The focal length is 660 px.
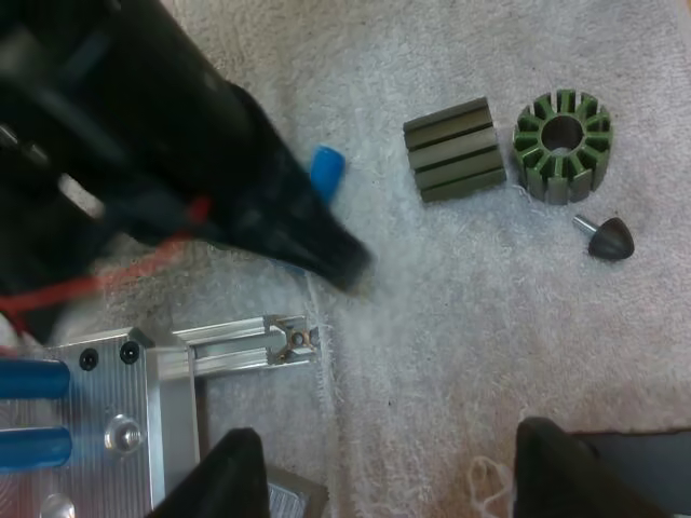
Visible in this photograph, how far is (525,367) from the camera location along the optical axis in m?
0.304

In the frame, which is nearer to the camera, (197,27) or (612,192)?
(612,192)

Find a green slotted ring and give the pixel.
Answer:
(564, 131)

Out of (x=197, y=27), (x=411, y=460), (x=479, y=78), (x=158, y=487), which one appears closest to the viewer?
(x=158, y=487)

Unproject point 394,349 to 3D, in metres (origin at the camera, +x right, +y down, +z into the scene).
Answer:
(0.018, 0.039, 0.324)

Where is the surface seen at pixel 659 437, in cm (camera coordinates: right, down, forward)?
(12.4, 6.9, 27.3)

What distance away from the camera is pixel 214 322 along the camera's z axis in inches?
13.99

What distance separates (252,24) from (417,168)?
15.3 centimetres

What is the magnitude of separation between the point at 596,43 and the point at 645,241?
0.328ft

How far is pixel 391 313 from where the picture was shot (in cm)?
32.7

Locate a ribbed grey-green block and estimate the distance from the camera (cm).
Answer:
[456,149], 29.4 cm

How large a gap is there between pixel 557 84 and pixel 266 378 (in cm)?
20.7

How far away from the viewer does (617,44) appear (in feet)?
1.041

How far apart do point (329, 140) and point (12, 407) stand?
0.671 feet

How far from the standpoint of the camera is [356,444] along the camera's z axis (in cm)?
32.1

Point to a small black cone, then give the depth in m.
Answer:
(607,237), 0.290 m

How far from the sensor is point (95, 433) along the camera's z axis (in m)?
0.298

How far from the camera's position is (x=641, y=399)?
28.8cm

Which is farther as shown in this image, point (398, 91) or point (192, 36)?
point (192, 36)

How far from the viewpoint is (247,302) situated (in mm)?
352
